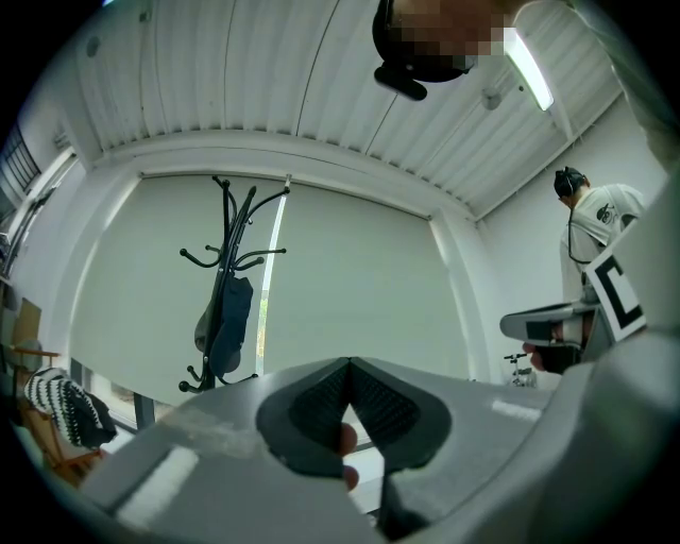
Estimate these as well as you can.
[INFO] 3D distance between the point at [422, 227] and the point at [456, 363]: 1480mm.
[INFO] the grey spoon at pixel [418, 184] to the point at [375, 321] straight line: No grey spoon in this image.
[INFO] black coat stand position in the image: [219, 287]
[INFO] pale roller blind (x, y): [361, 287]
